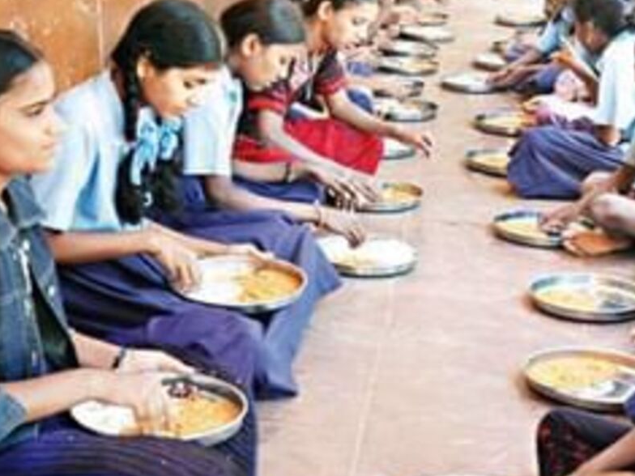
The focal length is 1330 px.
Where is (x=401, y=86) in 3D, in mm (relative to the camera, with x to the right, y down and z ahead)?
(426, -772, 6766)

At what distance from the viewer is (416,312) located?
397 centimetres

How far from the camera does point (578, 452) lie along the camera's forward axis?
2.63 metres

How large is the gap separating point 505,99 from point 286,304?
376cm

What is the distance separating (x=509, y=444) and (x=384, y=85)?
3.82 metres

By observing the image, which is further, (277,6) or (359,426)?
(277,6)

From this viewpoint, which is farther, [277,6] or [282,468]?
[277,6]

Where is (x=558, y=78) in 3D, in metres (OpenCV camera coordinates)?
(1.13, -0.75, 6.24)

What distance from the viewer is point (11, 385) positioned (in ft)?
7.62

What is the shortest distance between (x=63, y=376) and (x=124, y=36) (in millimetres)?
1077

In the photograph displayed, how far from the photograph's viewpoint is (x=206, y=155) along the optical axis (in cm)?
375

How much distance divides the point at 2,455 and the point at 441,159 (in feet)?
12.0

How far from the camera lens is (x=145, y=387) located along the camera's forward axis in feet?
8.08

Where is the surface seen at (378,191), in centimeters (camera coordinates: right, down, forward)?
(22, -17, 487)

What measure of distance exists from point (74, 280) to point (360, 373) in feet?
2.68

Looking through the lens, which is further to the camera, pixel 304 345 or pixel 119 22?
pixel 119 22

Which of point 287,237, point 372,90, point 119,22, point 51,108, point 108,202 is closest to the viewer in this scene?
point 51,108

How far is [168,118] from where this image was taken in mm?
3337

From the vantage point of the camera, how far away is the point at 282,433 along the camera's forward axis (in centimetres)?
317

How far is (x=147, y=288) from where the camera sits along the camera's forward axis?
3.25 m

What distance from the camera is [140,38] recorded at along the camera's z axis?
3110 mm

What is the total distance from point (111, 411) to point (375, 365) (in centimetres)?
115

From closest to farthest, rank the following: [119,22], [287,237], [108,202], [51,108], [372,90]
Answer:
[51,108] < [108,202] < [287,237] < [119,22] < [372,90]
